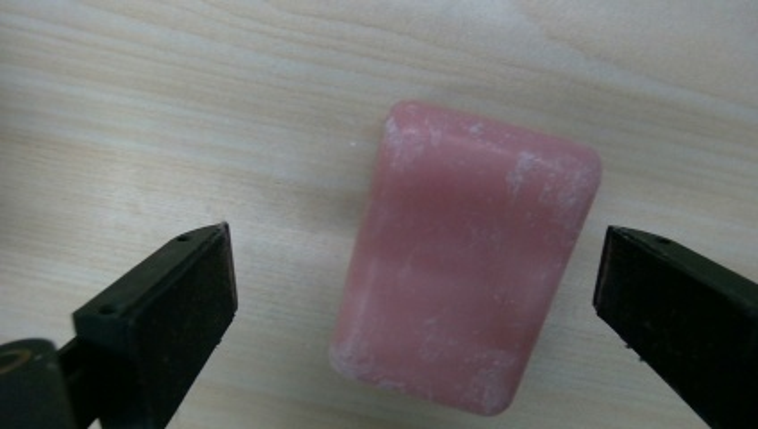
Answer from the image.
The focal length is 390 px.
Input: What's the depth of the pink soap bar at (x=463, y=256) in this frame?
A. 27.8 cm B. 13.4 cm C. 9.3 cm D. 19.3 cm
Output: C
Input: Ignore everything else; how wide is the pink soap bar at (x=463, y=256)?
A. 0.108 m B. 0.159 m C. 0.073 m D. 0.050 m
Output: D
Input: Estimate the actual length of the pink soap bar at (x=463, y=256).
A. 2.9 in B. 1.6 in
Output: A
